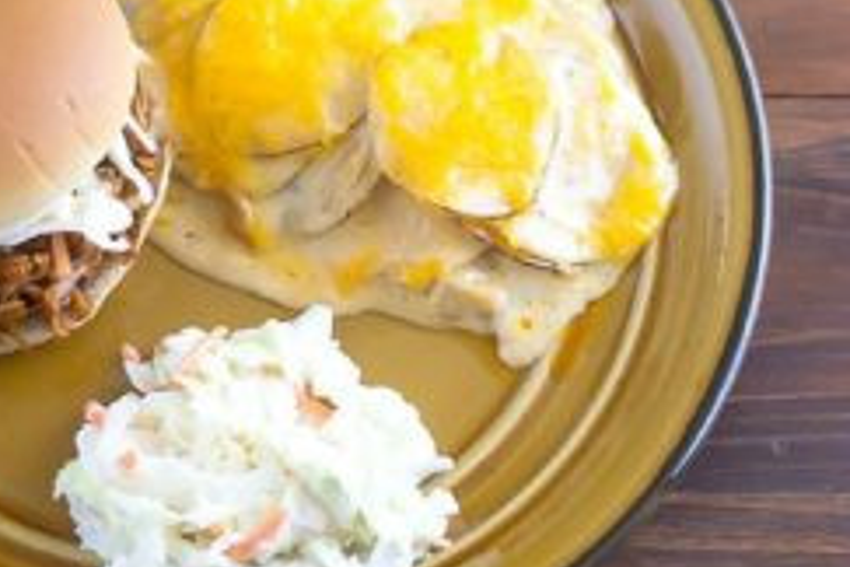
Measured from the camera, the shredded cabbage at x=253, y=481 is 0.867 m away.
The estimated depth of the shredded pork from the camera is 0.885 m.
The camera is separated from the bottom bun at x=29, y=327 by 0.902 m.
